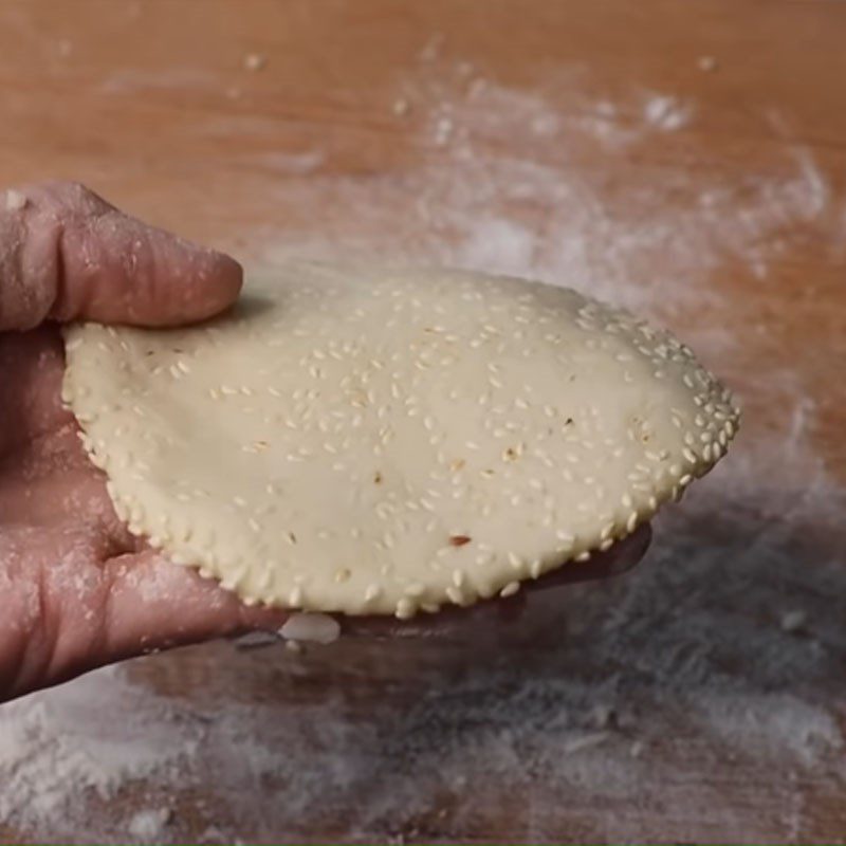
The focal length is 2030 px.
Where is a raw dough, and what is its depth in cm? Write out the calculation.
Pixel: (391, 433)
Endpoints: (85, 443), (735, 427)
Size in the image = sqrt((735 - 85)^2 + (443 - 427)^2) = 650 px
Real size ≈ 13.5 cm
Depth = focal length * real size / size in the image = 2030 * 13.5 / 650 = 42.2 cm
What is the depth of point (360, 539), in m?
0.403
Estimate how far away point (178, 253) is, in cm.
43.4
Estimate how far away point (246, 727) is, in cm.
49.2
